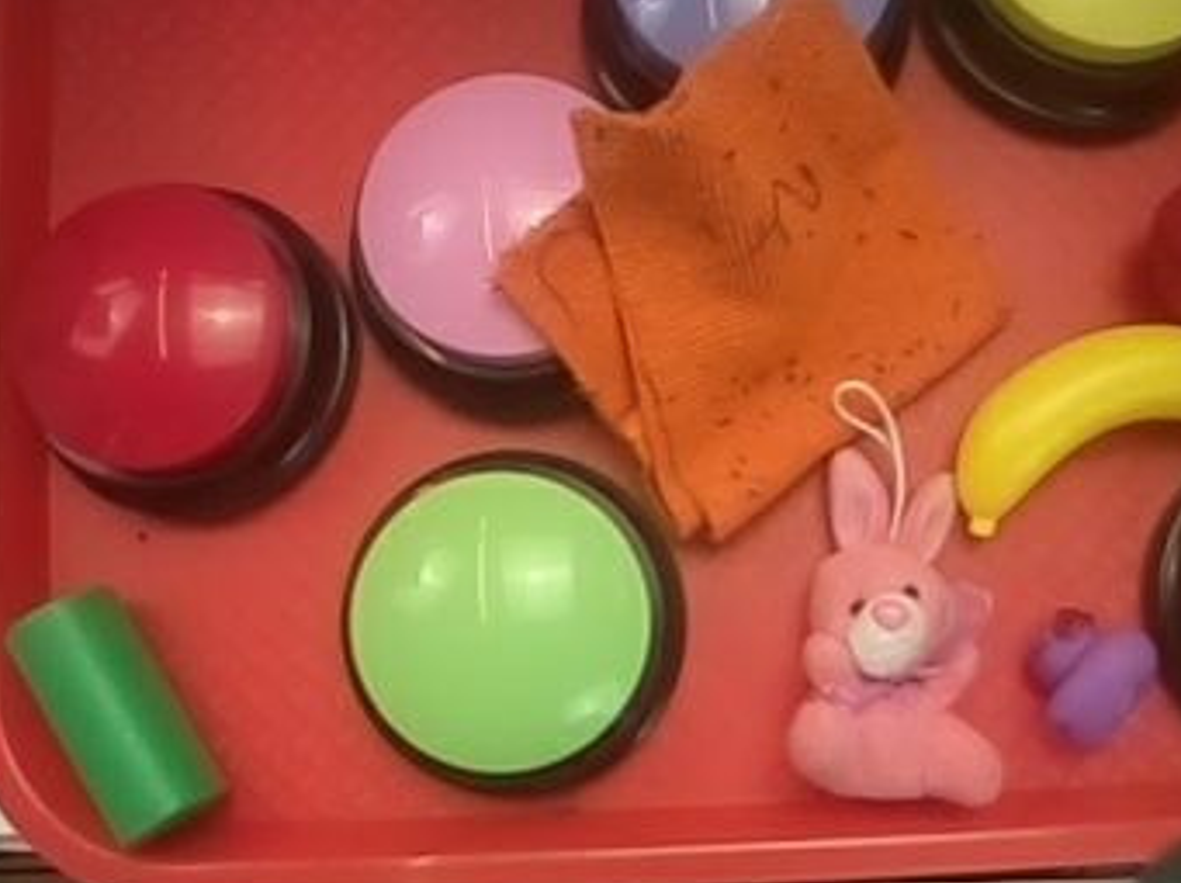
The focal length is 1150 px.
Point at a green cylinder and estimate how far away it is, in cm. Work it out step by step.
Location: (112, 711)
Opposite edges: (52, 600), (179, 827)
Size in pixels = √((179 - 52)² + (827 - 600)²) = 260 px
Real size ≈ 6.3 cm
Depth = focal length · real size / size in pixels = 1150 · 6.3 / 260 = 27.9 cm
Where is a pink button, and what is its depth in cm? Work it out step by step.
Location: (476, 202)
Opposite edges: (438, 360), (491, 74)
Size in pixels = √((491 - 438)² + (360 - 74)²) = 291 px
Real size ≈ 7.1 cm
Depth = focal length · real size / size in pixels = 1150 · 7.1 / 291 = 28.1 cm
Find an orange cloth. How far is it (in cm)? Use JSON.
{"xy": [760, 237], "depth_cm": 26.3}
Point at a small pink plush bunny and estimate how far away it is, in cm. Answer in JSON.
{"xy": [891, 676], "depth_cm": 27.3}
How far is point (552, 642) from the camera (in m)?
0.27
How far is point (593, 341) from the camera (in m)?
0.27
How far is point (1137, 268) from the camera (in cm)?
30.7
